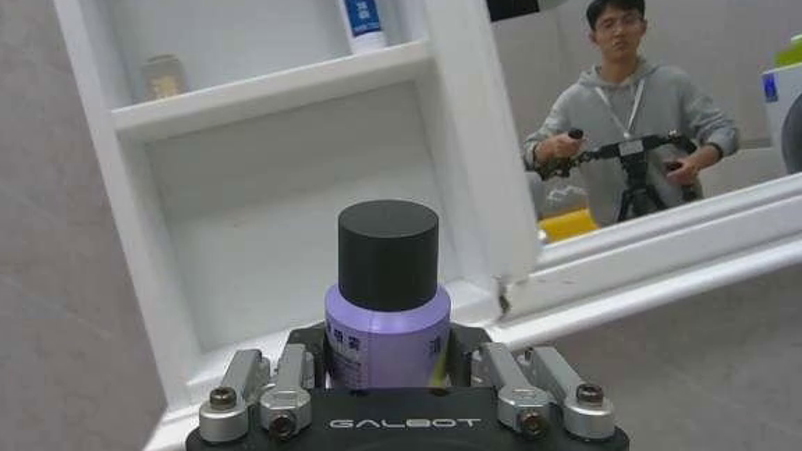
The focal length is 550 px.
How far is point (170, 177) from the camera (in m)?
0.466
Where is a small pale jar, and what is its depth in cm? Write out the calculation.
Position in the image: (163, 77)
Opposite edges: (144, 80), (183, 72)
Apparent span = √((183 - 144)² + (80 - 72)²) = 40 px
Physical span ≈ 3.1 cm
Depth = focal length × physical span / apparent span = 550 × 3.1 / 40 = 42.6 cm
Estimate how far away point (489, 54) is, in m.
0.407
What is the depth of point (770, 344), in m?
0.571
